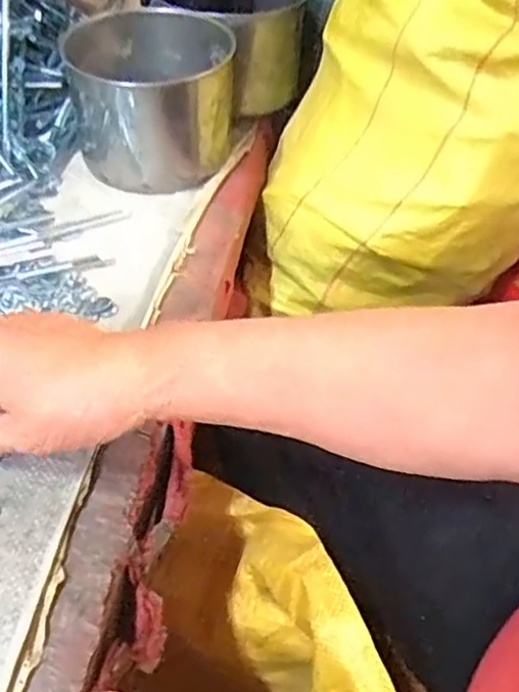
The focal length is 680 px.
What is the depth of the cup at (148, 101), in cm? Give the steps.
Edges: (150, 8), (150, 194)
Actual size ≈ 15.6 cm
Size in the image = 194 - 8 = 186 px
Depth = focal length × actual size / size in the image = 680 × 15.6 / 186 = 57.0 cm
